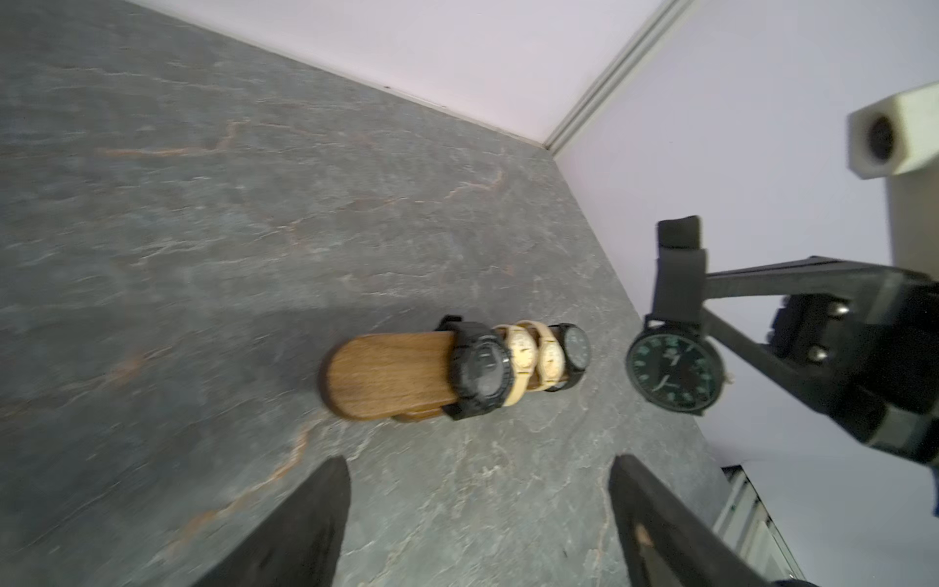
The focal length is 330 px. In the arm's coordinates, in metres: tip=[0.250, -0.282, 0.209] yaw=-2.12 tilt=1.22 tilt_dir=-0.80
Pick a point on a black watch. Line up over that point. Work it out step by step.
Black watch: at (480, 357)
Spot straight below the gripper: (313, 529)
Error right in the image ~ 0.066 m
Error up in the image ~ 0.092 m
Image right, in the arm's axes = (cos(yaw), sin(yaw)) = (cos(-2.12), sin(-2.12)) = (-0.522, -0.853)
Image up, in the arm's axes = (-sin(yaw), cos(yaw)) = (0.853, -0.522)
Move = error right * image right + error up * image up = 0.066 * (-0.522, -0.853) + 0.092 * (0.853, -0.522) = (0.044, -0.104) m
Goal = tip + move = (0.250, -0.282) + (0.044, -0.104) = (0.294, -0.386) m
Distance to move = sqrt(0.044**2 + (-0.104)**2) = 0.113 m
Lined up before the move (within 0.02 m)? 0.113 >= 0.02, so no
